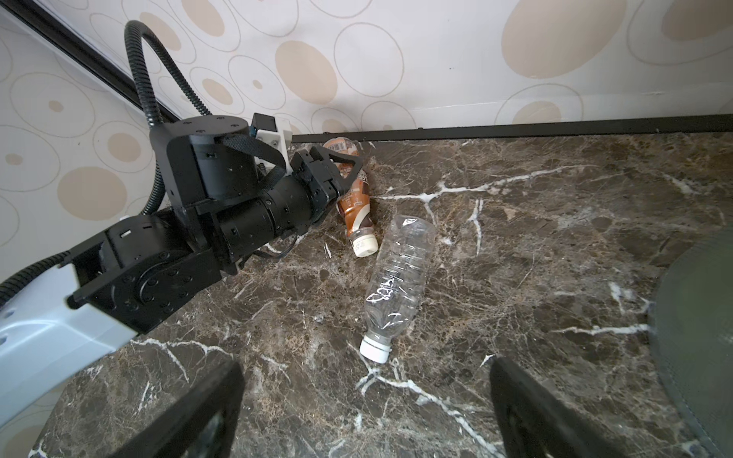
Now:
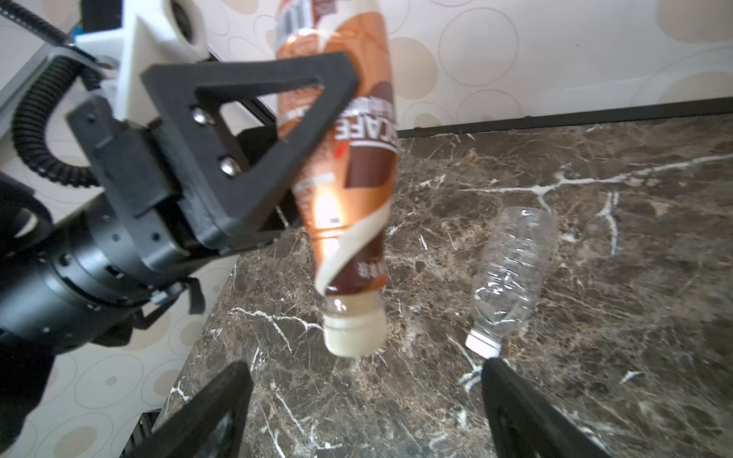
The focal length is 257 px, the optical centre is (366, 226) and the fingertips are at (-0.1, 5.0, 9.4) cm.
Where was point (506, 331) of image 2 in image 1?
[396, 331]
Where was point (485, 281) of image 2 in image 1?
[374, 287]
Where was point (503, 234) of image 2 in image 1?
[392, 241]
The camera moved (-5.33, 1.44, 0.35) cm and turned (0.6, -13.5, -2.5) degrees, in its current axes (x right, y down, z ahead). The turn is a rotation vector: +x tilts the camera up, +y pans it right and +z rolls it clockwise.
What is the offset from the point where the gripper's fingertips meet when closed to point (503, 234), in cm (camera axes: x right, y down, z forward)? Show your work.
Same point in image 1: (392, 241)
Lens distortion: small
Without the rotation = (392, 241) rotated by (-0.6, 13.5, 2.5) degrees = (455, 247)
Shift in x = 455 − 503 = -48 px
Pixels from centre = 455 − 366 = 89 px
Depth = (focal length × move right − pixels from centre × move ahead) / shift = (257 × (-5.33) − 89 × 0.35) / (-48) = (-1369.81 − 31.15) / (-48) = -1400.96 / (-48) = 29.2 cm
Right of the camera = (x − centre x) × depth / focal length = (503 − 366) × 29.2 / 257 = 15.6 cm
Down from the camera = (y − centre y) × depth / focal length = (234 − 226) × 29.2 / 257 = 0.9 cm
From the fingertips = (right, down, depth) − fingertips = (15.6, 0.9, 29.2) − (-0.1, 5.0, 9.4) = (15.7, -4.1, 19.8) cm
Between the fingers? no
